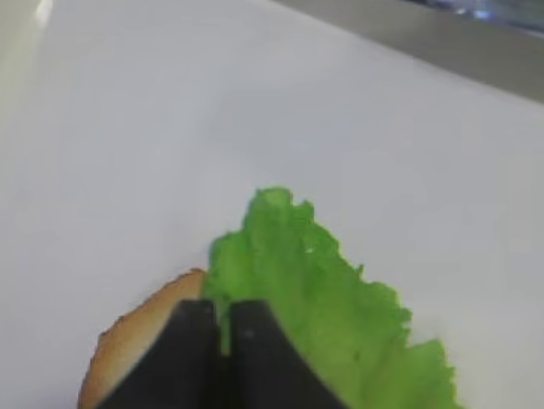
Q: For the spot at (9, 385) and the spot at (394, 283), which is farther from the camera? Answer in JSON.
A: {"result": "spot at (9, 385)"}
Q: For the spot at (3, 90) and the spot at (202, 382), which is farther from the camera? Answer in JSON.
A: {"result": "spot at (3, 90)"}
Q: For the spot at (190, 133) and the spot at (532, 155), which is farther from the camera? Answer in JSON.
A: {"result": "spot at (190, 133)"}
Q: What depth would a depth sensor at the camera report for the spot at (12, 287)? (in mm) Answer in JSON.
A: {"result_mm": 257}
